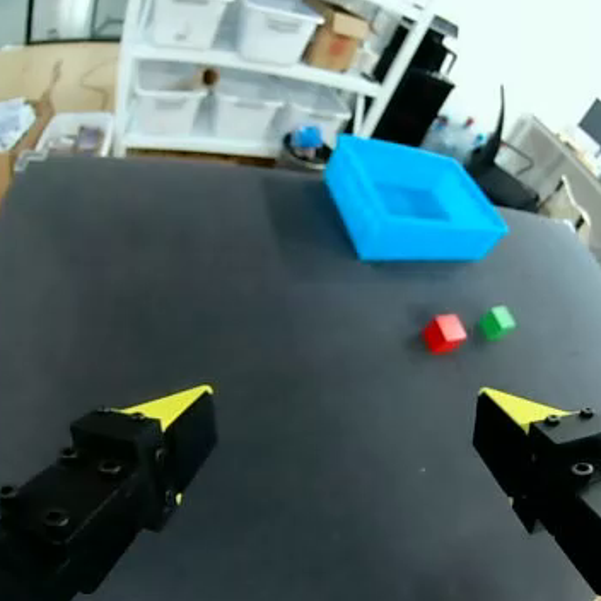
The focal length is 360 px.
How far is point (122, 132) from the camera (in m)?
1.238
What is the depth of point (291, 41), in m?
1.158
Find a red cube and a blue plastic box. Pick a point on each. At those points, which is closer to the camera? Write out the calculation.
Red cube: pixel (444, 333), depth ≈ 36.0 cm
Blue plastic box: pixel (410, 205), depth ≈ 55.0 cm
Comparison: 36.0 < 55.0
Closer: red cube
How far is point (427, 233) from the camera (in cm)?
42.2
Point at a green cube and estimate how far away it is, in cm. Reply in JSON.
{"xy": [497, 321], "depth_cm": 41.1}
